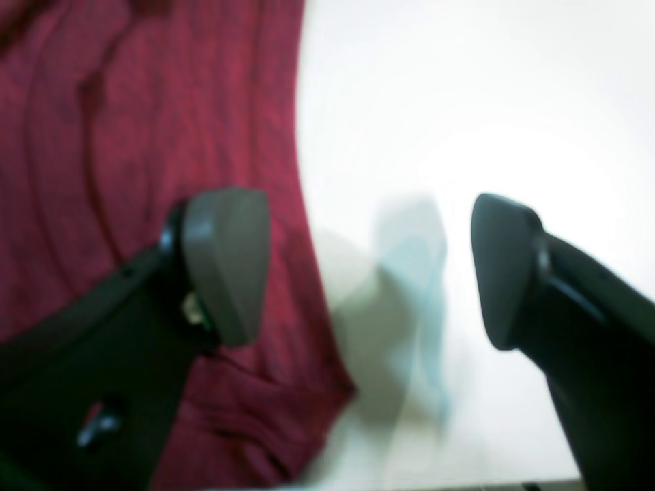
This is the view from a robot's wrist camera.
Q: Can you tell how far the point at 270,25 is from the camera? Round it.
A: 4 inches.
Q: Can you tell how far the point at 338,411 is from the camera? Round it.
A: 5 inches.
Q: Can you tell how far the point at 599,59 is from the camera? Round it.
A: 4 inches.
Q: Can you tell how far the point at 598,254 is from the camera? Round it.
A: 5 inches.
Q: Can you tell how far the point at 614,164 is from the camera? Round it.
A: 4 inches.
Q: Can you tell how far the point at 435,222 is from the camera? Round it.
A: 5 inches.
